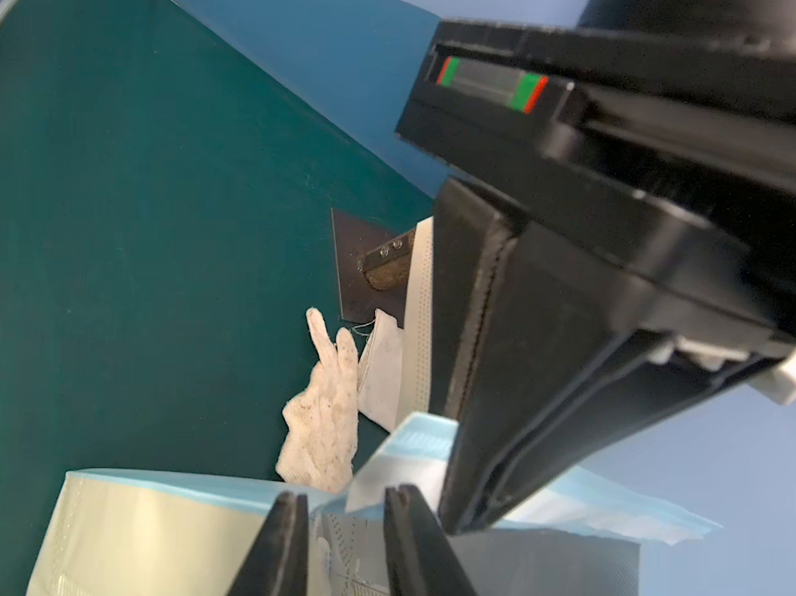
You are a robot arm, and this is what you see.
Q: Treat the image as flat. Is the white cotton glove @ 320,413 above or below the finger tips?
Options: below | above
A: above
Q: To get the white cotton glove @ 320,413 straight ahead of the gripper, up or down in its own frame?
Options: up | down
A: down
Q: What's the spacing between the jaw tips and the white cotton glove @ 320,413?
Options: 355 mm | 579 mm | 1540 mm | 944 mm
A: 355 mm
